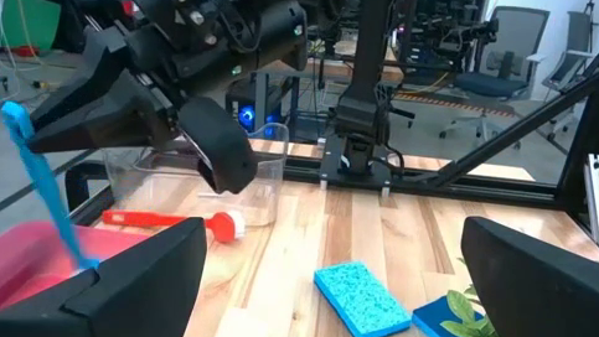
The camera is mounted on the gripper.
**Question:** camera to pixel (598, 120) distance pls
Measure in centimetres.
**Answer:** 60.3

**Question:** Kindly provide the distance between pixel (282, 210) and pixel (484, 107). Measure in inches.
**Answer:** 133.7

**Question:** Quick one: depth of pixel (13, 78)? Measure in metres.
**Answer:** 3.863

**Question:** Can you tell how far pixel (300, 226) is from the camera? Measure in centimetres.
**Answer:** 57.7

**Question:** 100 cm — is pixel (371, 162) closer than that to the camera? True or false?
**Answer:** True.

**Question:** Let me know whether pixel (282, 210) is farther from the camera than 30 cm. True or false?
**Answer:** True.

